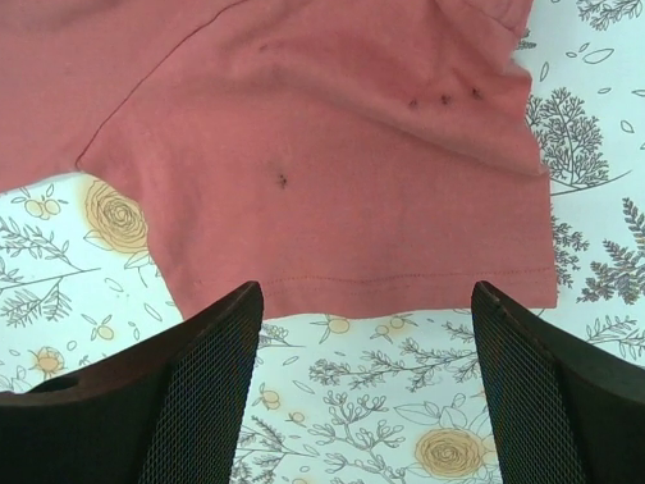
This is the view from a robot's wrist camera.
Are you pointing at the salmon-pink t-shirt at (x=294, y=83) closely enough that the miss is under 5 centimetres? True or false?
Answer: true
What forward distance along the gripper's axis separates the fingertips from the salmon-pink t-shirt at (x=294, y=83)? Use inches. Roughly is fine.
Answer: approximately 4 inches
